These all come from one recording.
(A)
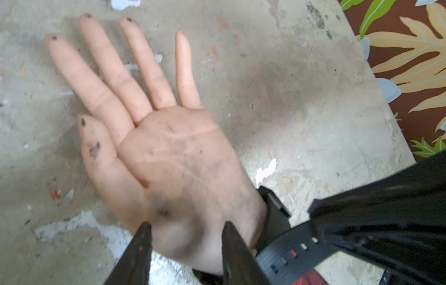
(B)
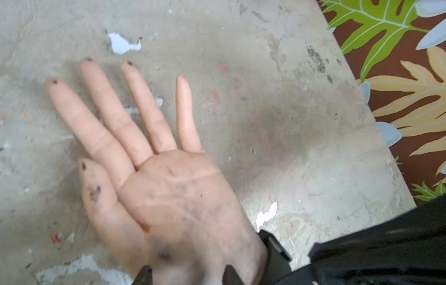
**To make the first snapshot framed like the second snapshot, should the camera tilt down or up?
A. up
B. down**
A

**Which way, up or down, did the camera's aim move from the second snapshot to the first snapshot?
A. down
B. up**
A

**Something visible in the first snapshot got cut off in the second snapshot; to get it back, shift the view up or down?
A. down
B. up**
A

